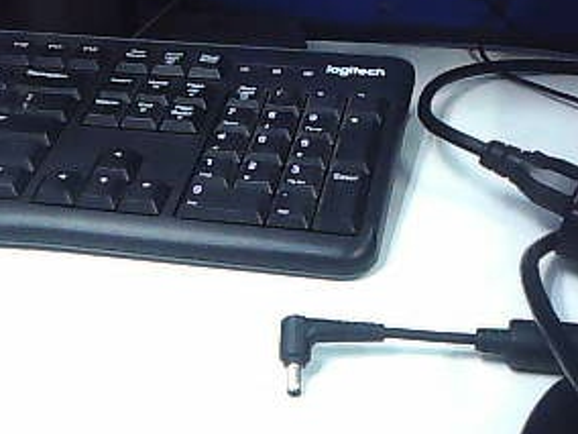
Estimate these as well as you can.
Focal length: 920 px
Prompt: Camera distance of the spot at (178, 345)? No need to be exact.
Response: 346 millimeters.

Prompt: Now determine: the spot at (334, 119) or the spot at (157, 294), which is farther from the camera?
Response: The spot at (334, 119).

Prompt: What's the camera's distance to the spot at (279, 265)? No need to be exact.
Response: 379 millimeters.

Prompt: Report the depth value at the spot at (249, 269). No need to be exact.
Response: 385 millimeters.

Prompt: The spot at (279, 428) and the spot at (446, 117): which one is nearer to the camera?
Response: The spot at (279, 428).

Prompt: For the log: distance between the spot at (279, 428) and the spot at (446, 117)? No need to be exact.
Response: 248 millimeters.

